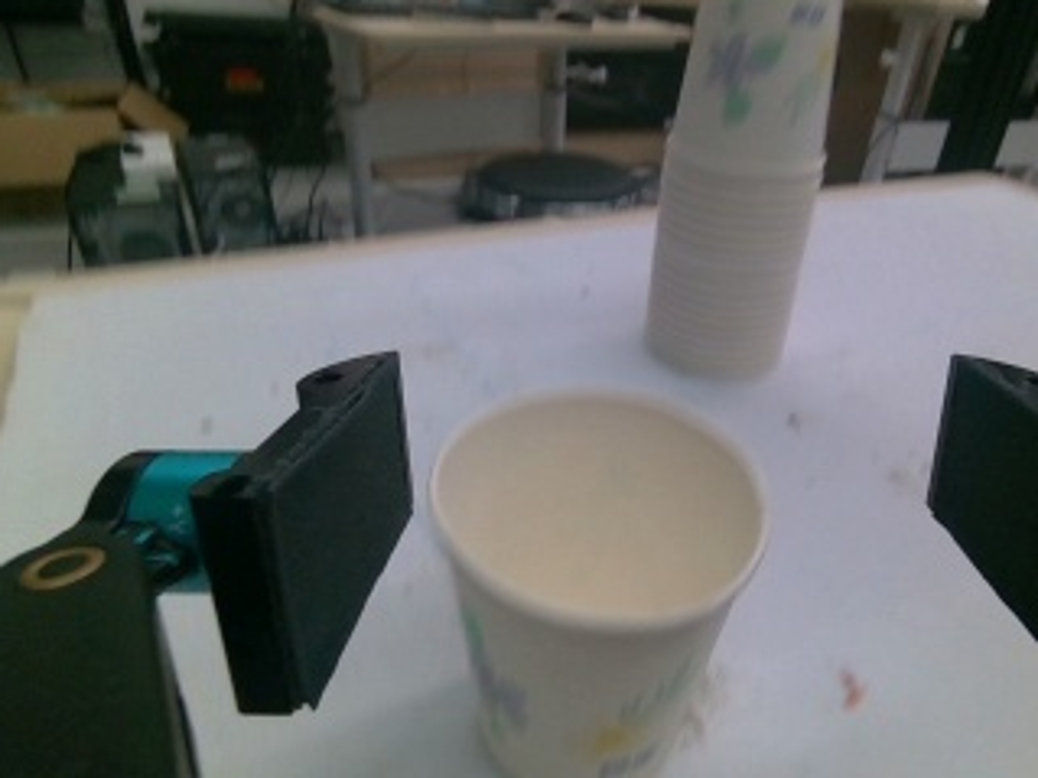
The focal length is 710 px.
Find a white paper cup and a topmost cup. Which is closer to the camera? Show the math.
White paper cup: pixel (597, 496), depth ≈ 16.5 cm
Topmost cup: pixel (763, 50), depth ≈ 27.0 cm
Comparison: 16.5 < 27.0
Closer: white paper cup
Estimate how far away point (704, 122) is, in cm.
29.0
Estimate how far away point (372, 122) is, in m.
1.732
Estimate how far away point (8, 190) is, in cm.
197.6
